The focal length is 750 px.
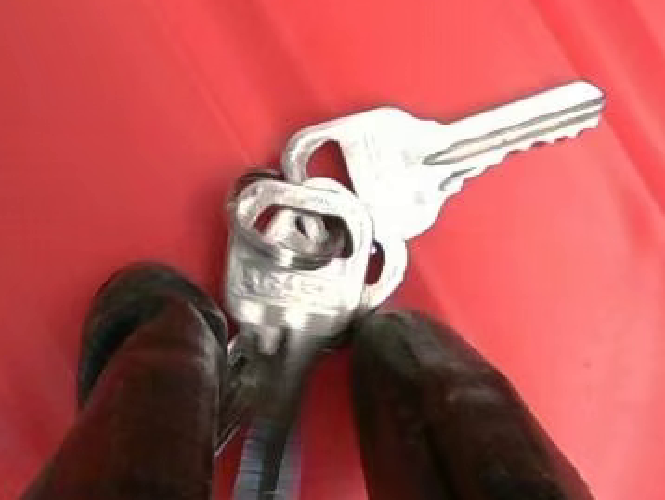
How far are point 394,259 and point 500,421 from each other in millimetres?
41

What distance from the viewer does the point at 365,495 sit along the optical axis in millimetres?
104

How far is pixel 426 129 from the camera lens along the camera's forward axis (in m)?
0.111

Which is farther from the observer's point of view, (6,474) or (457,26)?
(457,26)

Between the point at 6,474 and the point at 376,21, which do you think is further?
the point at 376,21

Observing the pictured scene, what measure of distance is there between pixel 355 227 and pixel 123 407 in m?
0.047

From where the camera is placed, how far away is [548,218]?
0.388 ft

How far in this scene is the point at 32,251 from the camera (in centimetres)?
9.8

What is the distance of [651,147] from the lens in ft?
0.408

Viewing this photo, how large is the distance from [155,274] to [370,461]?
0.122 ft

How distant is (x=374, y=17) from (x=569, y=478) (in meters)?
0.076

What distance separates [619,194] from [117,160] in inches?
3.02

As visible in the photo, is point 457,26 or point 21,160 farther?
point 457,26

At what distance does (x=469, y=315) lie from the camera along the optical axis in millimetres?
112

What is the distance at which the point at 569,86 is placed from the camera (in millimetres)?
121

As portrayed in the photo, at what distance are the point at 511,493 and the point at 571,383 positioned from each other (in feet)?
0.193

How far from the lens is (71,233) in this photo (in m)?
0.100

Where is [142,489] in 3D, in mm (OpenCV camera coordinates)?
(-15, 19, 58)

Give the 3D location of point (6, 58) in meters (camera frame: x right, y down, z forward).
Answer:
(-0.045, -0.027, 0.099)

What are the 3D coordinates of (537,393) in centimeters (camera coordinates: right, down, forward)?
(3.0, 2.1, 11.5)

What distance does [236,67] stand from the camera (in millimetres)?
110
